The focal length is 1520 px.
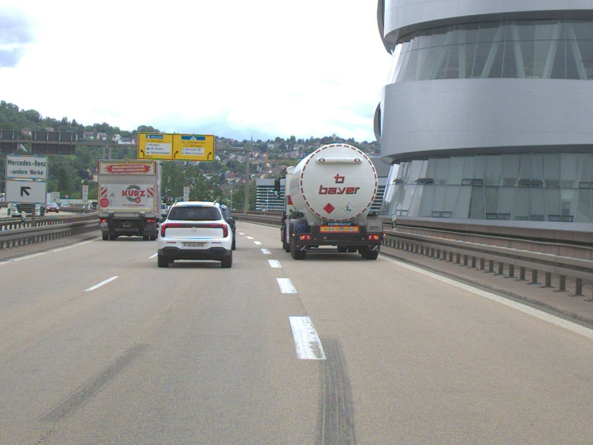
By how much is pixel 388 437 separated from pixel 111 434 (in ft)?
6.18

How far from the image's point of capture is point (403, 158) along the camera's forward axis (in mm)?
43364

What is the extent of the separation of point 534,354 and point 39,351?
5.22 meters

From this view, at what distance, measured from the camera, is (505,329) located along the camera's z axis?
19586mm

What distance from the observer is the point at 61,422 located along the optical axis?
35.4ft

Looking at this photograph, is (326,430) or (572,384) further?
(572,384)

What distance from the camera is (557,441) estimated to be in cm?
1027

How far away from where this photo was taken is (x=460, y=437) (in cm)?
1044

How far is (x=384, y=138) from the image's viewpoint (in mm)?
43264

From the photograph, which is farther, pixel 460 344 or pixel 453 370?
pixel 460 344

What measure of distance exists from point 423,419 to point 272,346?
18.9ft

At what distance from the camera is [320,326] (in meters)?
19.8

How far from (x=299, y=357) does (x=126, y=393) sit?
356cm

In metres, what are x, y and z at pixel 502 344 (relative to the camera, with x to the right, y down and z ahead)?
(2.34, 1.38, 17.39)

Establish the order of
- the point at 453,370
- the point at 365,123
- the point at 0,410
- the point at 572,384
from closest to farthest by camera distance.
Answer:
1. the point at 0,410
2. the point at 572,384
3. the point at 453,370
4. the point at 365,123

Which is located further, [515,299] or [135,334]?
[515,299]

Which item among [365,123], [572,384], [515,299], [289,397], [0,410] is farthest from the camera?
[365,123]

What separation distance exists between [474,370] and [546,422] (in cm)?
348

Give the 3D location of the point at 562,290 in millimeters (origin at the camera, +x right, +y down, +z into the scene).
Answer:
(4811, 1225, 27664)

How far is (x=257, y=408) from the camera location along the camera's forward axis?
1171cm

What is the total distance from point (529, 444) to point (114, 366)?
5.61 metres

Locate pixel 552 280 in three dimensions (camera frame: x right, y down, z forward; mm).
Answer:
(4916, 1103, 29376)

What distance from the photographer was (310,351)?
53.6ft
